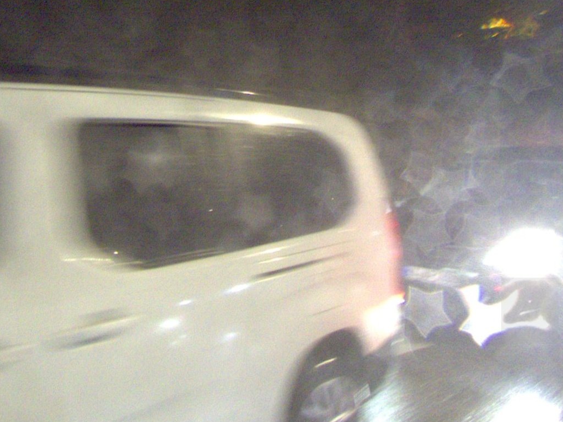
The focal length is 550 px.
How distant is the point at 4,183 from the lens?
1452 mm

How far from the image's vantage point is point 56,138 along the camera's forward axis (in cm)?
146

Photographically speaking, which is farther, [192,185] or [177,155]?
[192,185]

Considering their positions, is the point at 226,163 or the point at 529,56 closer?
the point at 226,163

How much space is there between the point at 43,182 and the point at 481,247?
14.9ft

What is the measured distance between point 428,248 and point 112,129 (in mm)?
4350

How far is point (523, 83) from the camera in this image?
27718 millimetres

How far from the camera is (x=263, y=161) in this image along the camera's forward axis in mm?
2365

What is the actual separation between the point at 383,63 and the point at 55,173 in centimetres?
2039

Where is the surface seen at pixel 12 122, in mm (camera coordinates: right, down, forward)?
(-796, -251, 1510)

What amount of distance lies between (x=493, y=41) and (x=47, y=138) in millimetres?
24848

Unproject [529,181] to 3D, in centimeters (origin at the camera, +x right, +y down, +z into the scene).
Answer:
(329, -41, 811)

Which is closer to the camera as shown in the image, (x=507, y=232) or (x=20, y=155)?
(x=20, y=155)

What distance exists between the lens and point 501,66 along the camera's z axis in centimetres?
2746

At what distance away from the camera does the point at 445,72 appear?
2428 centimetres

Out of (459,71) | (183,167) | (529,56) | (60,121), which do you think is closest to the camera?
(60,121)

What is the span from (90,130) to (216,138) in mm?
574

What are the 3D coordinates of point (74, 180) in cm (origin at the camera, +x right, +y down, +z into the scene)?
(-65, -9, 165)

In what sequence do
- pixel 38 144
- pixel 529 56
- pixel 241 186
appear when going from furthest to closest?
pixel 529 56, pixel 241 186, pixel 38 144

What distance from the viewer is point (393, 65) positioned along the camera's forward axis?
2123 centimetres

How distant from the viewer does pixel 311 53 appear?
1589 cm

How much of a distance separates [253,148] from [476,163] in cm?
591

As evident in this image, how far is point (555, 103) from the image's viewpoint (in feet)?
91.8
